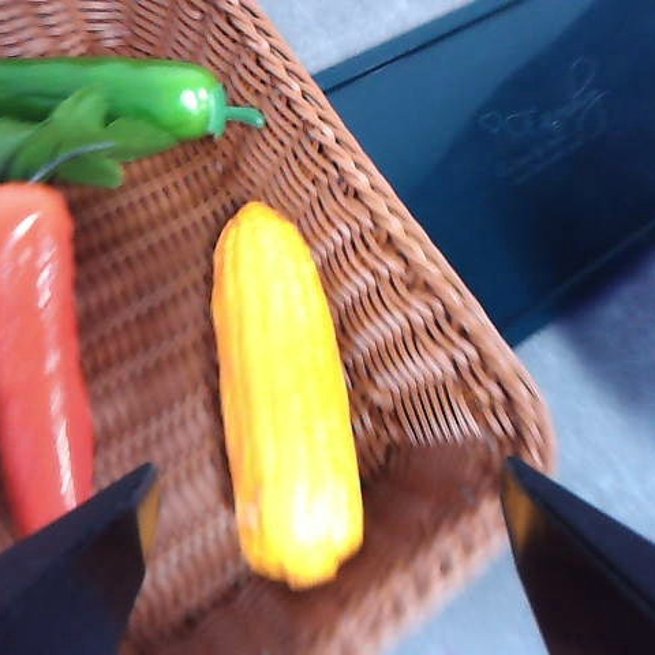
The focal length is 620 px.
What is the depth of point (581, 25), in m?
0.354
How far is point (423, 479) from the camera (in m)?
0.233
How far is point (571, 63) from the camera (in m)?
0.344
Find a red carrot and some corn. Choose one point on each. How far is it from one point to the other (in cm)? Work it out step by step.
Red carrot: pixel (23, 360), depth: about 21.1 cm
Corn: pixel (285, 397), depth: about 21.1 cm
Gap in the image plane: about 8.9 cm
Depth gap = 21.1 - 21.1 = 0.0 cm
Straight-line distance = sqrt(gap in the image plane^2 + depth gap^2) = sqrt(8.9^2 + 0.0^2) = 8.9 cm
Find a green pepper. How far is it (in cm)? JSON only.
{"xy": [62, 96], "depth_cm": 23.5}
